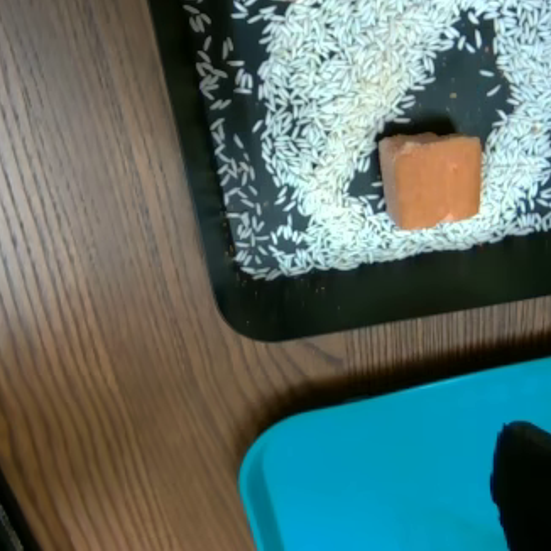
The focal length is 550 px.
Tell me the gap between the fingertips and the small orange food cube at (430, 164). (Unit: metres) Reply in plain English.
Right now, the small orange food cube at (430, 164) is 0.16 metres from the gripper tips.
